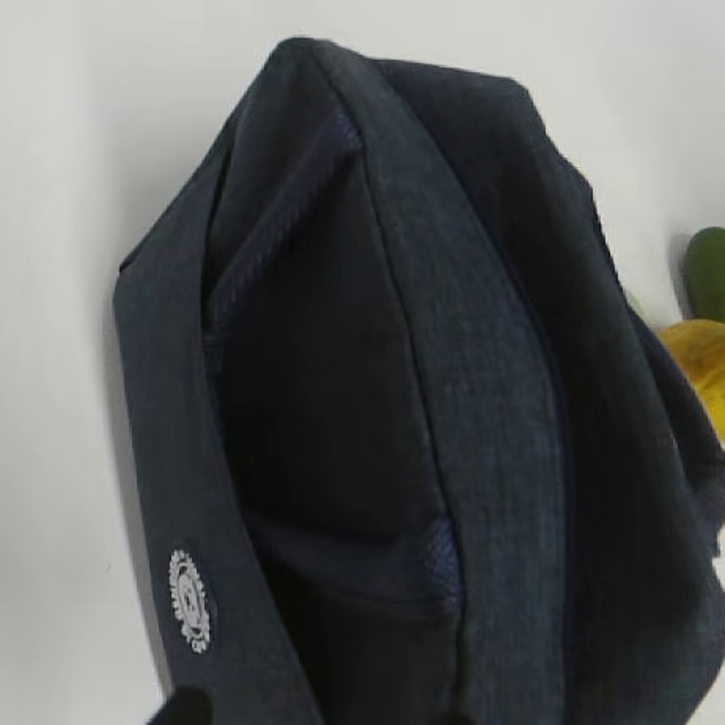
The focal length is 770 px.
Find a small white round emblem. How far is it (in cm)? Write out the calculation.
Pixel: (186, 582)
Opposite edges: (179, 549), (199, 652)
Span in pixels = √((199 - 179)² + (652 - 549)²) = 105 px
Physical span ≈ 3.5 cm
Distance = focal length × physical span / span in pixels = 770 × 3.5 / 105 = 25.7 cm
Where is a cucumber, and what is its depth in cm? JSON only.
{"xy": [724, 279], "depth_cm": 47.0}
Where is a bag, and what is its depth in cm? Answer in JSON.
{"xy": [434, 475], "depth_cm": 17.5}
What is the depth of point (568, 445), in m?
0.197
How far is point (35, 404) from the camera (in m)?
0.332
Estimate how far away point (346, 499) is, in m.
0.203
